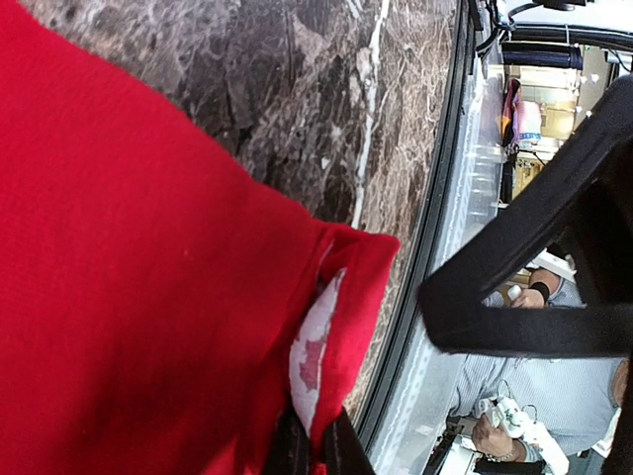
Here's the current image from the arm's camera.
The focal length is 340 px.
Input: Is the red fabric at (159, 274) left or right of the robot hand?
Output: I'm going with left.
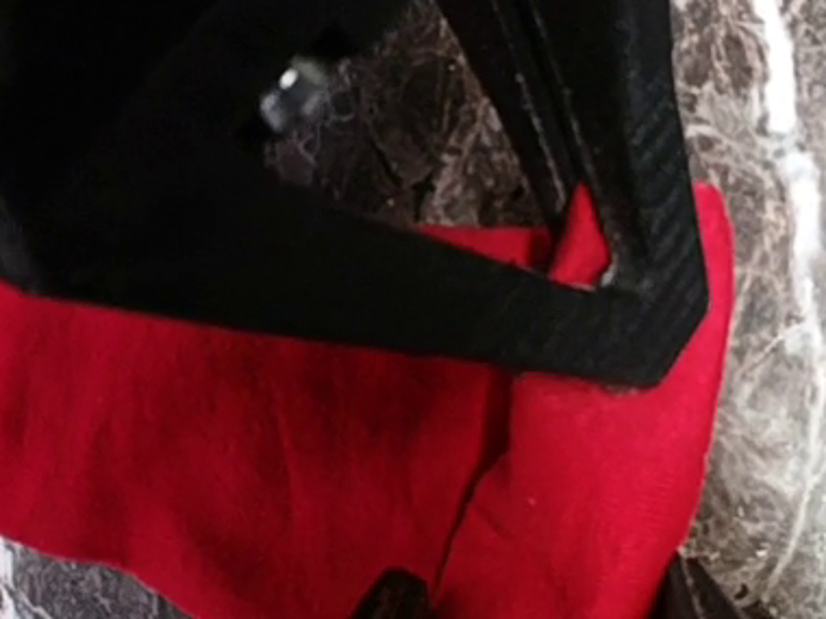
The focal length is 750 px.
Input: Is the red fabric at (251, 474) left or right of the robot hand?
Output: I'm going with left.
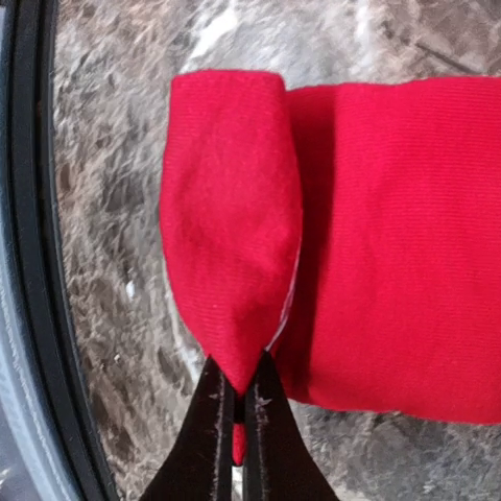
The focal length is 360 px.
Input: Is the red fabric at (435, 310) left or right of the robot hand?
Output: I'm going with right.
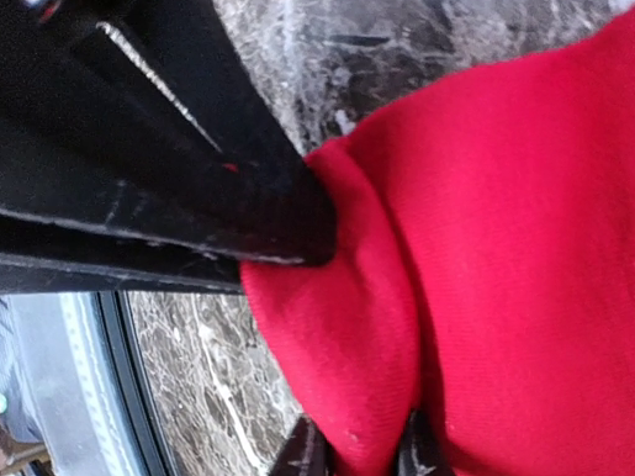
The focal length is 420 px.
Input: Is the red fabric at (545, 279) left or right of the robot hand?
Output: I'm going with right.
